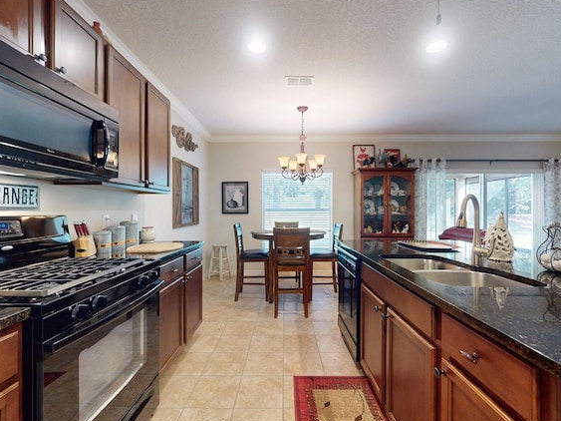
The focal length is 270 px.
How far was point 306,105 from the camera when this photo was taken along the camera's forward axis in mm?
3371

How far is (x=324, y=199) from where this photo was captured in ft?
16.0

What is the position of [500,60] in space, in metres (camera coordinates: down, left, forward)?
(-1.30, -1.91, 2.35)

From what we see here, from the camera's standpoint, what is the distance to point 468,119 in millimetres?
3895

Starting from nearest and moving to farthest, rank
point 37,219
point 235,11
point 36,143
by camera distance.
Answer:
point 36,143 < point 37,219 < point 235,11

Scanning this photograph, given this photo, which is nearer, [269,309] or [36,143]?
[36,143]

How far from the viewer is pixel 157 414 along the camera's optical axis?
1.62m

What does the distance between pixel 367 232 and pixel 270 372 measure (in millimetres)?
2997

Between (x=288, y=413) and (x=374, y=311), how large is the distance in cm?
79

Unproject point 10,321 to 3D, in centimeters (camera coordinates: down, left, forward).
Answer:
(33, 80, 82)

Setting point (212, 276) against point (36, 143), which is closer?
point (36, 143)

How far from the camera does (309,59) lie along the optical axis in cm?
234

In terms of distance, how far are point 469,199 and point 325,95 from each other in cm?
194

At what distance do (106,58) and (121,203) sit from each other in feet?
3.59

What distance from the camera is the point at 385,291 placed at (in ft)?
4.92

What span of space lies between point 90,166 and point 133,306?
2.42 ft

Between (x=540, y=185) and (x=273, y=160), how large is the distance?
464cm

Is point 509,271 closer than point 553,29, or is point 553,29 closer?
point 509,271

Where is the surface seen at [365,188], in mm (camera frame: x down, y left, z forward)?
(-372, -1402, 4497)

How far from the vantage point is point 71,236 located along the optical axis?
174 centimetres

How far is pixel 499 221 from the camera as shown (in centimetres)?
156

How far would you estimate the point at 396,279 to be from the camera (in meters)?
1.30

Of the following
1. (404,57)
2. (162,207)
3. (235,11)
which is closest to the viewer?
(235,11)
